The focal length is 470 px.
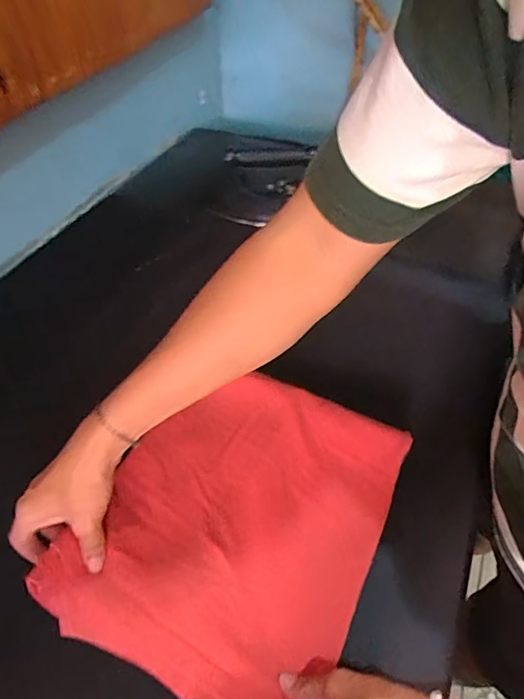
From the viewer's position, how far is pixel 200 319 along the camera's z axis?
15.06 inches

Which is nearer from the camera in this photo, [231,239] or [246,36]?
[231,239]

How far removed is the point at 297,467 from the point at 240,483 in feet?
0.21

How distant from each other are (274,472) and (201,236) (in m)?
0.50

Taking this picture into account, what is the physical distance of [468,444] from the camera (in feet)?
2.19

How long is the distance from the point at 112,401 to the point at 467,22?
0.34 m

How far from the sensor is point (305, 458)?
0.53 m

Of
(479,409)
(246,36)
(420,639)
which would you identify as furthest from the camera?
(246,36)

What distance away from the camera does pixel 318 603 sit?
0.43m

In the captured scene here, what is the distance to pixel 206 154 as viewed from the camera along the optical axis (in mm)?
1154

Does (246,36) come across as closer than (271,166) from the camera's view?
No

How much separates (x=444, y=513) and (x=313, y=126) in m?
1.35

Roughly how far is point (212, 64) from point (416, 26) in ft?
3.61

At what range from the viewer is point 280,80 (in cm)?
142.2

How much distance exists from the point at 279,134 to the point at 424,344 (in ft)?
3.55

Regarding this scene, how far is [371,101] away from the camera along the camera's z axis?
278mm

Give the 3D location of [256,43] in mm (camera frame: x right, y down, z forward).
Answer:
(-16, -819, 1279)

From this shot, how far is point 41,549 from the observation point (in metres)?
0.45

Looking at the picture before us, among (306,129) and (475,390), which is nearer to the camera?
(475,390)

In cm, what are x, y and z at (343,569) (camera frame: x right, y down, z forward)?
(7.8, 21.3, 45.2)

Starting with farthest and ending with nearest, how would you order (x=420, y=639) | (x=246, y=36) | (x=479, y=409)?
(x=246, y=36) → (x=479, y=409) → (x=420, y=639)

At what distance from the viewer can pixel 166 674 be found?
1.286 feet

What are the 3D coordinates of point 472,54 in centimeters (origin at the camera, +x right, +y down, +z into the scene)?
(10.4, -14.6, 23.7)
